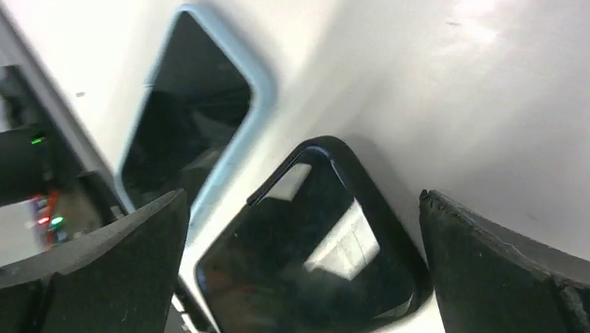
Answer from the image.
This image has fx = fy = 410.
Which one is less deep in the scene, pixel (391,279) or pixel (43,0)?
Looks like pixel (391,279).

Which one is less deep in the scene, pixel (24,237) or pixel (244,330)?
Looks like pixel (244,330).

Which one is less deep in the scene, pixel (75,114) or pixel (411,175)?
Looks like pixel (411,175).

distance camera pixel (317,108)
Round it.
Maybe 7 inches.

